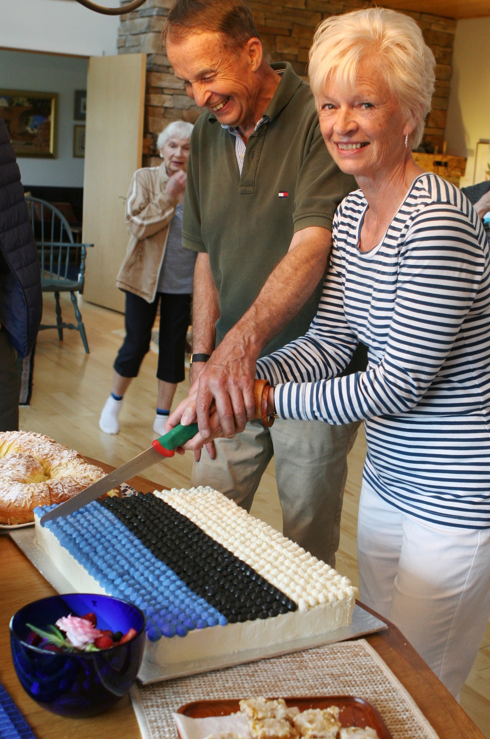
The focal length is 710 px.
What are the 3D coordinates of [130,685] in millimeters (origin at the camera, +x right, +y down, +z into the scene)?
(-116, 320, 725)

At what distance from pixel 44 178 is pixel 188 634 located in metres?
9.93

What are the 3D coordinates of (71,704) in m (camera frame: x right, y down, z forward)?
(-0.17, 0.33, 0.70)

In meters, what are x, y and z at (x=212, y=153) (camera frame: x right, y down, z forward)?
(-0.08, -0.52, 1.72)

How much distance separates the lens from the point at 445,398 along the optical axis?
3.79ft

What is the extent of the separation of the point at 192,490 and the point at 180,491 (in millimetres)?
21

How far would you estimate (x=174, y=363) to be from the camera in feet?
12.7

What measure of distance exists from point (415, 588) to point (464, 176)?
22.2 ft

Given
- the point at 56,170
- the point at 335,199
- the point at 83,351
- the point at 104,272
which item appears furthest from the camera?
the point at 56,170

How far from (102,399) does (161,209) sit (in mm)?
1247

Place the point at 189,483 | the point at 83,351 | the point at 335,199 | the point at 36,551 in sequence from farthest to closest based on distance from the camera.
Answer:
the point at 83,351, the point at 189,483, the point at 335,199, the point at 36,551

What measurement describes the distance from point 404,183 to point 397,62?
0.18 m

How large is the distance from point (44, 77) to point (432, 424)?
32.5 feet

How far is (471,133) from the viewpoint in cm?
721

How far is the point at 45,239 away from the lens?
8.73 m

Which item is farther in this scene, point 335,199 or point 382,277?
point 335,199

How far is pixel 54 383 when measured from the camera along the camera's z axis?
4.64 metres

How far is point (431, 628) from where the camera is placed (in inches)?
46.7

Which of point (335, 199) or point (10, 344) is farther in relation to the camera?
point (10, 344)

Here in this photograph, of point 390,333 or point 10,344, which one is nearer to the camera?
point 390,333

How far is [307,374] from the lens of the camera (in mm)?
1298

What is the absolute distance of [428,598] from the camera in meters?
1.18

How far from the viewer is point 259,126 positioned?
1.57 m
